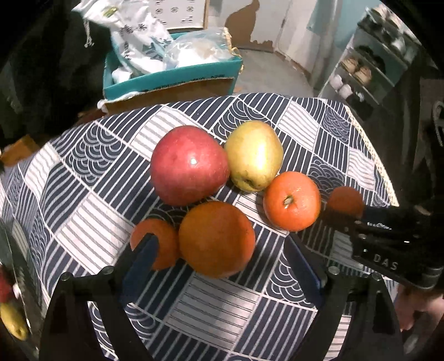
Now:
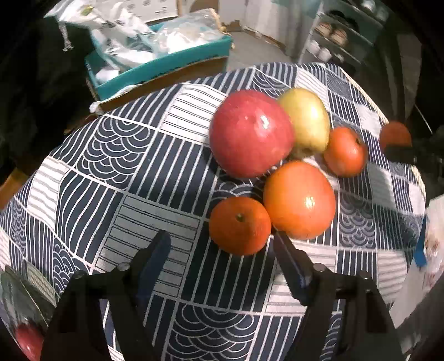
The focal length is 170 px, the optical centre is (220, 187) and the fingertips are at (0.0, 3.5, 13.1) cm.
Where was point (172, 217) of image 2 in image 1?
[116, 219]
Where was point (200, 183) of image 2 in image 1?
[144, 199]
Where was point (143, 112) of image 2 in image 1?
[121, 126]
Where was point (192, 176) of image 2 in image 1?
[140, 191]
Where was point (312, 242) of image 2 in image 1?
[232, 280]
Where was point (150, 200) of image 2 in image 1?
[105, 201]
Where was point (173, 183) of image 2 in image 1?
[125, 192]
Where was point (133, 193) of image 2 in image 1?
[95, 192]
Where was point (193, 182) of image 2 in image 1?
[139, 196]
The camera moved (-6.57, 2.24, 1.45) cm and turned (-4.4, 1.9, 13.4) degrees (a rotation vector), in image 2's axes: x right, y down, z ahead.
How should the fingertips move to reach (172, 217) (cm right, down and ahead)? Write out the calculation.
Match in image 1: (116, 219)
Lens distortion: too large to triangulate
Depth by eye ≈ 13.9 cm
Right of the camera ≈ -4.1 cm
Down from the camera ≈ 2.5 cm
Offset = (right, down, depth) - fingertips = (-4.1, 2.5, 13.9) - (0.0, 3.5, 13.1) = (-4.1, -1.0, 0.8) cm
If I closed now, would that point be between the fingertips? maybe
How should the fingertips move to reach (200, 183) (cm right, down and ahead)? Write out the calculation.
Match in image 1: (144, 199)
Lens distortion: too large to triangulate
Depth by eye ≈ 15.5 cm
Right of the camera = (x - centre x) * depth / focal length = (200 - 220) * 15.5 / 170 = -1.8 cm
Down from the camera = (y - centre y) * depth / focal length = (183 - 187) * 15.5 / 170 = -0.4 cm
Offset = (right, down, depth) - fingertips = (-1.8, -0.4, 15.5) - (0.0, 3.5, 13.1) = (-1.8, -3.9, 2.4) cm
If I closed now, would that point be between the fingertips? no
